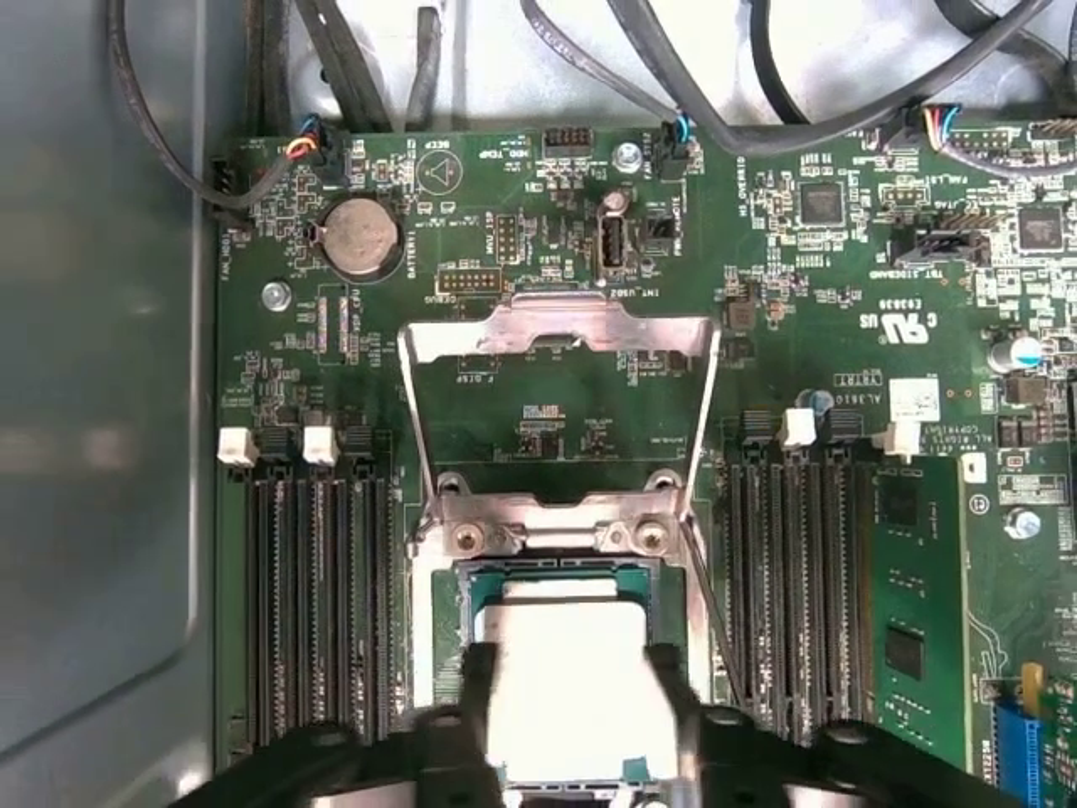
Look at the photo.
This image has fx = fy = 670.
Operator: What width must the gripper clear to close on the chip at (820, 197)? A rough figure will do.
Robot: 0.01m
